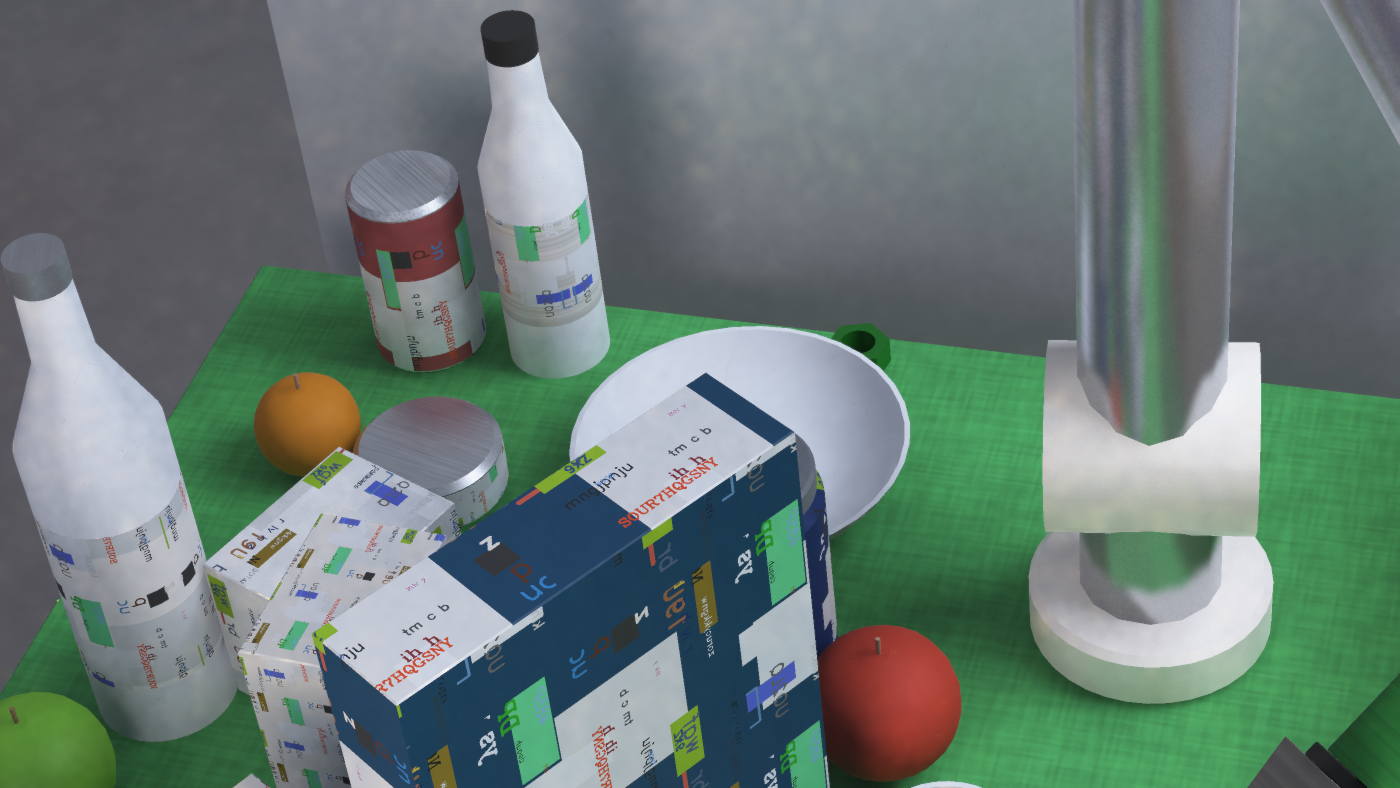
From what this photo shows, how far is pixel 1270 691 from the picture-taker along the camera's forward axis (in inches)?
59.41

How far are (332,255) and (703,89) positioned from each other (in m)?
0.322

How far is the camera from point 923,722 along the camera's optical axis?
144.5 centimetres

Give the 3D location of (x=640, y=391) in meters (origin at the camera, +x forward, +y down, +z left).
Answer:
(1.685, -0.001, 0.034)

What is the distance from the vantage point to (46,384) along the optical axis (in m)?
1.418

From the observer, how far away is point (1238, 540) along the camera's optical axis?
154.2cm

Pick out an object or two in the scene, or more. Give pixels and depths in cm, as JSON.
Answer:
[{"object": "bottle", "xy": [113, 515], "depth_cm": 144.8}]

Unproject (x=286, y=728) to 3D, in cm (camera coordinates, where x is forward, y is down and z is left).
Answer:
(139.2, 15.8, 19.5)

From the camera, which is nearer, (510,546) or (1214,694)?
(510,546)

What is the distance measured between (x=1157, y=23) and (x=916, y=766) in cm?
40.5

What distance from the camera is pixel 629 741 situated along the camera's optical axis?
4.155 feet

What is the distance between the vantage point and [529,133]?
5.377ft

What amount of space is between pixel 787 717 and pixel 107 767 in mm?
370

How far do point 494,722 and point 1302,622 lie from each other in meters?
0.528

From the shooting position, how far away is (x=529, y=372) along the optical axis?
1747mm

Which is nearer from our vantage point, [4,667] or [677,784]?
[677,784]

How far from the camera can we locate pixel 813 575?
1.459 metres

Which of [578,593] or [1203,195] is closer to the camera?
[578,593]
